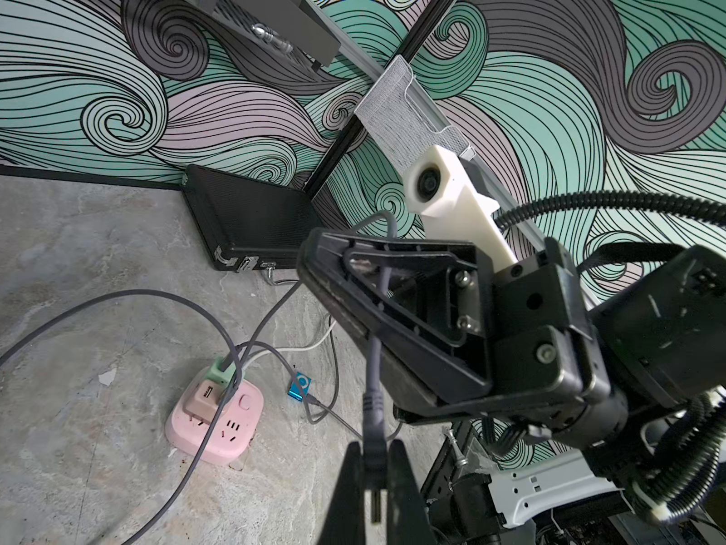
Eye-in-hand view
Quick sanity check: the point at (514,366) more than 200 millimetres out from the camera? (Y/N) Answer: N
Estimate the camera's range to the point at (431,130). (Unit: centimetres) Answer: 66.9
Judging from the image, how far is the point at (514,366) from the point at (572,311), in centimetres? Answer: 2.9
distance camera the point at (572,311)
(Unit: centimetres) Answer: 10.9
